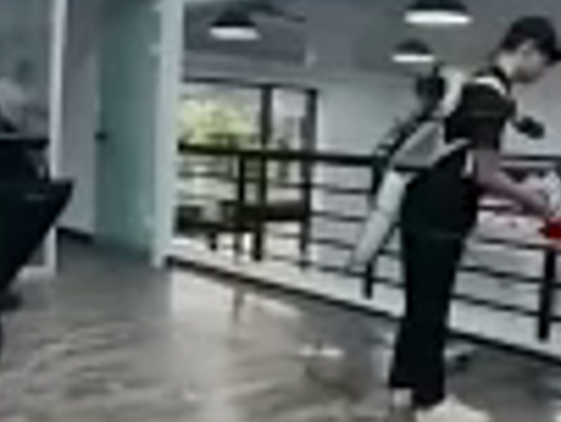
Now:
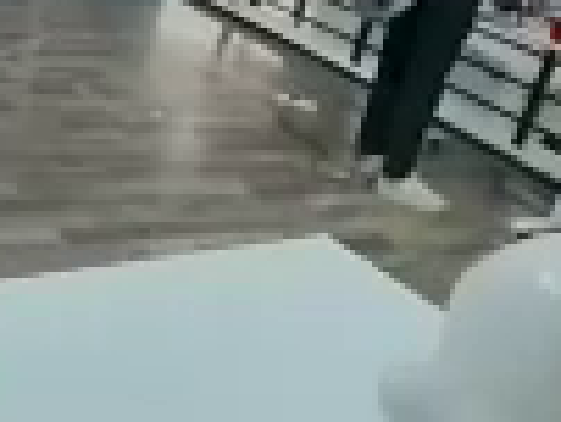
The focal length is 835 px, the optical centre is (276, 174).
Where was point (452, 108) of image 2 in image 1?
[470, 318]
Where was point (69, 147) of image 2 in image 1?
out of view
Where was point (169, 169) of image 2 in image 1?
out of view
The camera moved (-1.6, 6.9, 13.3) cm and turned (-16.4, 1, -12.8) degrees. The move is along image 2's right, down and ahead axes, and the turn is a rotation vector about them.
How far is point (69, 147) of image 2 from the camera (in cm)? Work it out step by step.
Match in image 1: out of view, so can't triangulate
Depth ≈ 281.1 cm
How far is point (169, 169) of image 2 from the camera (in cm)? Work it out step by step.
Match in image 1: out of view, so can't triangulate
Depth ≈ 289.2 cm
